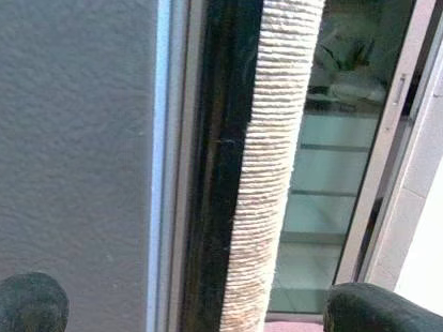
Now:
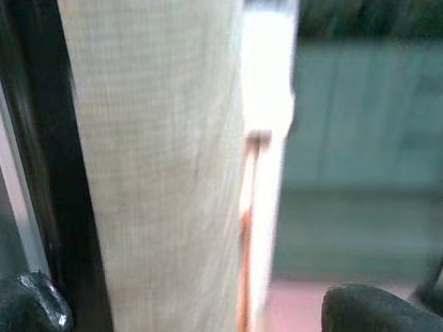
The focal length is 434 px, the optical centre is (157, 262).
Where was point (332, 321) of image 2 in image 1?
on the gripper
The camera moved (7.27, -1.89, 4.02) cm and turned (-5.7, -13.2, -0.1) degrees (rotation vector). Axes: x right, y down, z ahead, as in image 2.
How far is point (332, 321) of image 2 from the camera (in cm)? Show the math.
Match in image 1: it moves with the camera, so can't triangulate
Estimated depth ≈ 9.7 cm
